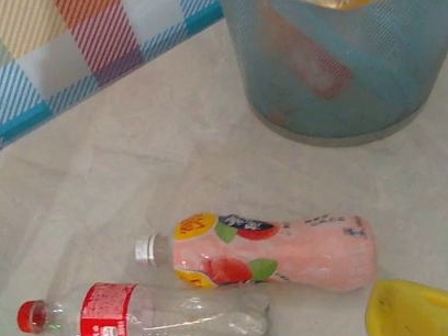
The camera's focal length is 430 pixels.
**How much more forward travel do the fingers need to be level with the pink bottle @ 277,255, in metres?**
0.213

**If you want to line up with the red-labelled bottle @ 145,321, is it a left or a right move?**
left

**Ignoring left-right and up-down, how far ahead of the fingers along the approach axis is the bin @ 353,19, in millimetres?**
257

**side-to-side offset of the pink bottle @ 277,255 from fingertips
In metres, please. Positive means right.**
0.095

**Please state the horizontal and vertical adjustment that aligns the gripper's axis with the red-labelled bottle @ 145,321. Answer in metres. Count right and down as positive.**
-0.015, 0.222

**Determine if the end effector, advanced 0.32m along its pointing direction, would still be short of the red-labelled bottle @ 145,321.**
No

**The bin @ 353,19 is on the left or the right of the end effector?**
right

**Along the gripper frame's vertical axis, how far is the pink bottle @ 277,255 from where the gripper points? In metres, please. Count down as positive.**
0.172

